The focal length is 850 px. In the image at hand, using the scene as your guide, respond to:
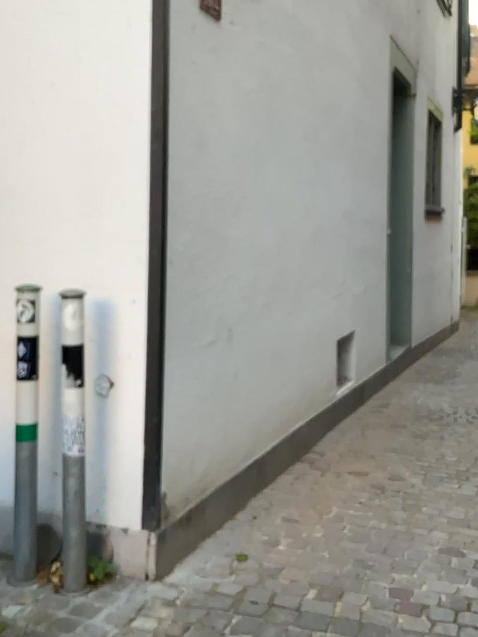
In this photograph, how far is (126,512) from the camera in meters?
3.09

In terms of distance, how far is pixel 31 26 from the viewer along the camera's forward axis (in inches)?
123

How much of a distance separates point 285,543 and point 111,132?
5.67 ft

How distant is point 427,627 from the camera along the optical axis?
2.79 meters

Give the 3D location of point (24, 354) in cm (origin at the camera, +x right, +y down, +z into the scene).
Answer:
(-79, 13, 321)

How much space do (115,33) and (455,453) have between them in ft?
10.4

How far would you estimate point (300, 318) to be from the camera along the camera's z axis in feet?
16.1

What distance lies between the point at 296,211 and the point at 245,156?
2.99ft

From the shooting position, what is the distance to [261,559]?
3.27 metres

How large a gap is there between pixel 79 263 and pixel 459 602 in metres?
1.78

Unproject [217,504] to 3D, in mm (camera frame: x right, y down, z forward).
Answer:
(-88, 791, 3736)

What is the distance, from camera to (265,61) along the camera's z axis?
4081mm

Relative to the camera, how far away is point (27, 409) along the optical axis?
323 cm

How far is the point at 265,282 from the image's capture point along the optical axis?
424cm

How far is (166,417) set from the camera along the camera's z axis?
125 inches

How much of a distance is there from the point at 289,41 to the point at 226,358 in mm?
1820

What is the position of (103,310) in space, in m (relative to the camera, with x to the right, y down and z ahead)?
(-0.49, -0.03, 3.10)
